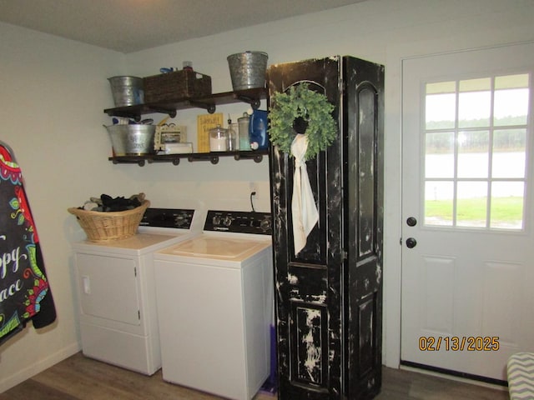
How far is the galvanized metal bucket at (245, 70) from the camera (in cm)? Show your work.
Opposite edges: (226, 59), (268, 59)
Physical size ≈ 28.1 cm
Apparent size = 268 - 226 = 42 px
Focal length ≈ 350 px
Depth = focal length * physical size / apparent size = 350 * 28.1 / 42 = 234.2 cm
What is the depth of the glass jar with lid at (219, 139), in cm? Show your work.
Opposite edges: (218, 126), (218, 152)
Physical size ≈ 18.8 cm
Apparent size = 152 - 126 = 26 px
Depth = focal length * physical size / apparent size = 350 * 18.8 / 26 = 253.1 cm
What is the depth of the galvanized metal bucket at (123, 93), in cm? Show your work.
Opposite edges: (111, 91), (143, 91)
Physical size ≈ 26.7 cm
Apparent size = 143 - 111 = 32 px
Depth = focal length * physical size / apparent size = 350 * 26.7 / 32 = 292.0 cm
